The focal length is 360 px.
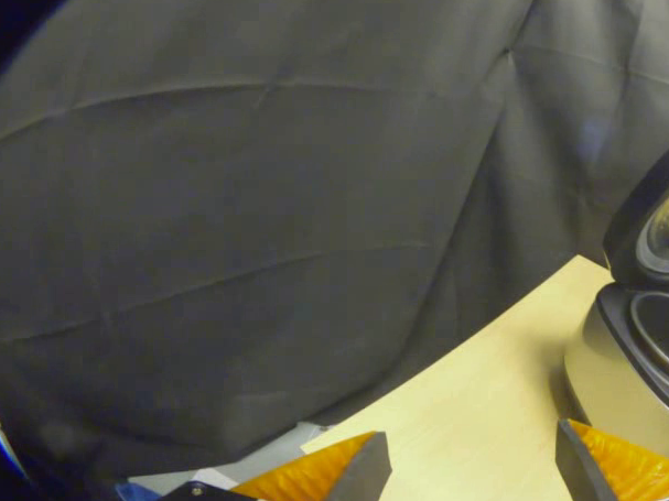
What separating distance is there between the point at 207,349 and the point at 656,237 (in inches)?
36.52

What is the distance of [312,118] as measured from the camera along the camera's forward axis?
2.215 feet

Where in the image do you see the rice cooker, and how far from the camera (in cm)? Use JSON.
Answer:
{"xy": [637, 391], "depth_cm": 23.3}

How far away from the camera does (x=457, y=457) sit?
334 mm

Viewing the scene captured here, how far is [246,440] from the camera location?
0.99 metres

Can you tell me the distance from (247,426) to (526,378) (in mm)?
881

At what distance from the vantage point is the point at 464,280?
1198 mm

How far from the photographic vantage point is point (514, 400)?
411 millimetres

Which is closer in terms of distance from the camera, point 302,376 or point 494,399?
point 494,399

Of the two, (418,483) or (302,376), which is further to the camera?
(302,376)

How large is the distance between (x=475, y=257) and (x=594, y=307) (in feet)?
2.56

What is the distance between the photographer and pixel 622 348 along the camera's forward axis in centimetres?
27.6

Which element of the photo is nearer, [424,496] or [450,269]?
[424,496]

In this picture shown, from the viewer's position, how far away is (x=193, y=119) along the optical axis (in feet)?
1.84

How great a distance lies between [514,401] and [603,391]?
0.14 metres

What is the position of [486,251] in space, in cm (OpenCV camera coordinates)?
(50.5, 0.2, 109.5)

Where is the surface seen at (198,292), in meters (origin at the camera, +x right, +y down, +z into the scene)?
(-0.306, 0.094, 0.731)

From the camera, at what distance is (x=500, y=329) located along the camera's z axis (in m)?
0.56
